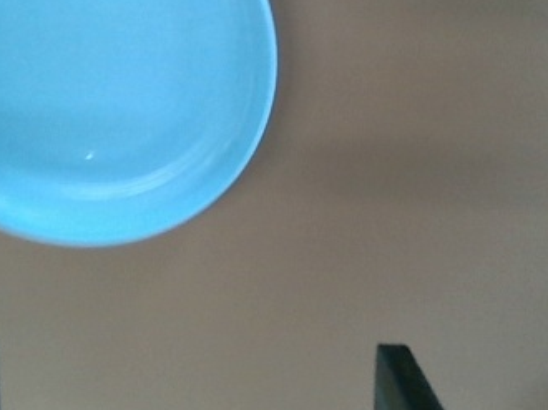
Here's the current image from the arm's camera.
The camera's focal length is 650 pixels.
- How far laterally do the gripper fingers have to travel to be aligned with the blue plate at <58, 32>?
- It's 7.3 cm to the left.
- Where does the blue plate at <58, 32> lie vertically with respect to the gripper's line of approach, according to the wrist camera?
- Should be 8.7 cm up.
- If we only count the gripper's forward direction, how far is the blue plate at <58, 32> from the fingertips?
- About 15.8 cm, forward only.
